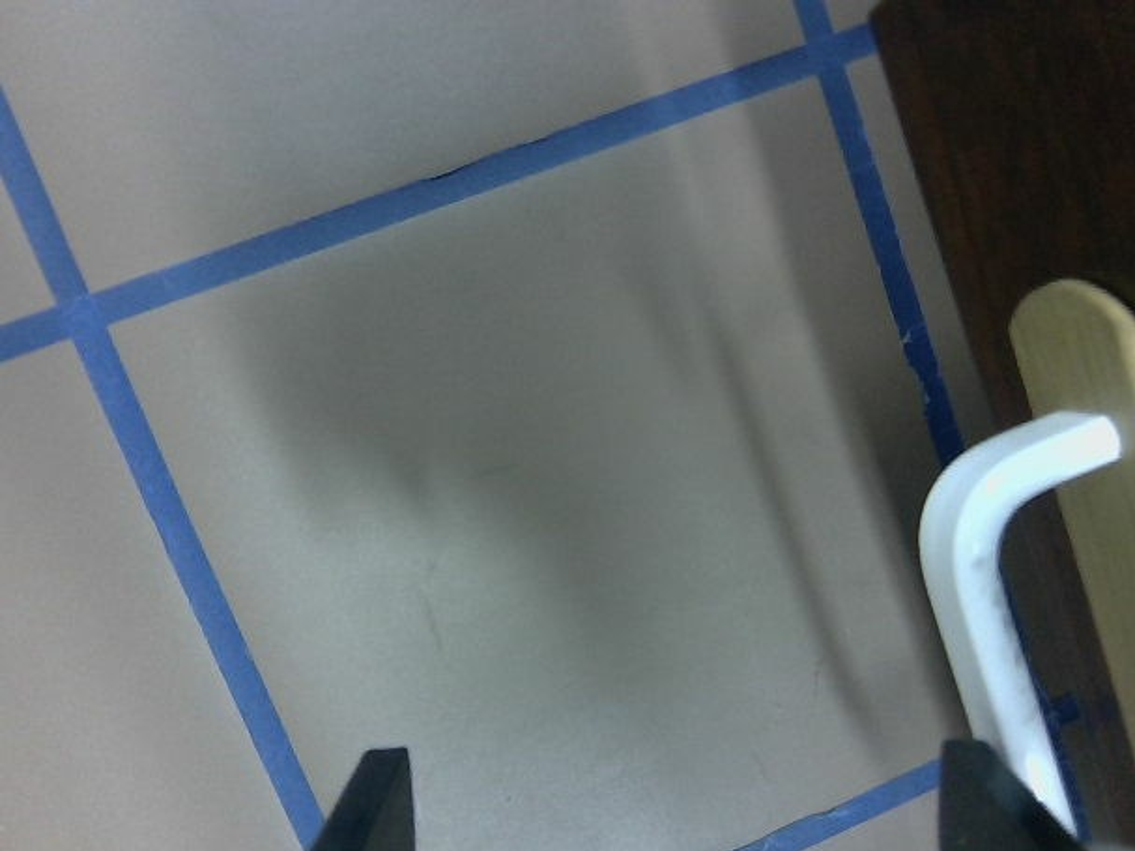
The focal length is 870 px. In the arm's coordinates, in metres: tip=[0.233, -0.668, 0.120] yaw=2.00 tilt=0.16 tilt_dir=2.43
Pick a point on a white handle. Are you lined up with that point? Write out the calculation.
White handle: at (1044, 453)
Spot straight below the gripper: (589, 612)
Offset right in the picture ≈ 0.066 m
Offset up in the picture ≈ 0.056 m
Picture right, in the arm's axes = (cos(yaw), sin(yaw)) = (cos(2.00), sin(2.00)) = (-0.416, 0.909)
Picture up, in the arm's axes = (-sin(yaw), cos(yaw)) = (-0.909, -0.416)
Move = offset right × picture right + offset up × picture up = 0.066 × (-0.416, 0.909) + 0.056 × (-0.909, -0.416) = (-0.078, 0.037) m
Goal = tip + move = (0.233, -0.668) + (-0.078, 0.037) = (0.155, -0.631) m
Length of the move = √((-0.078)² + 0.037²) = 0.086 m
Lined up (within 0.02 m)? 0.086 ≥ 0.02, so no
